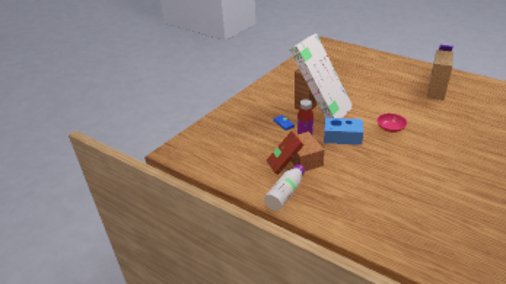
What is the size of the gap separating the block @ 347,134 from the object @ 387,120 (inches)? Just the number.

1.9

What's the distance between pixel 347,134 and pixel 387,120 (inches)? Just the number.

6.8

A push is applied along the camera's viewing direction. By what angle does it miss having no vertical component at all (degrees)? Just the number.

36

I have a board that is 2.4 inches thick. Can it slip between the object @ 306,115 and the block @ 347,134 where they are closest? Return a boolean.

False

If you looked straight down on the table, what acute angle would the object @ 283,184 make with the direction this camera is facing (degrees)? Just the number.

34

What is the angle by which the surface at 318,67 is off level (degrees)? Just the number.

56

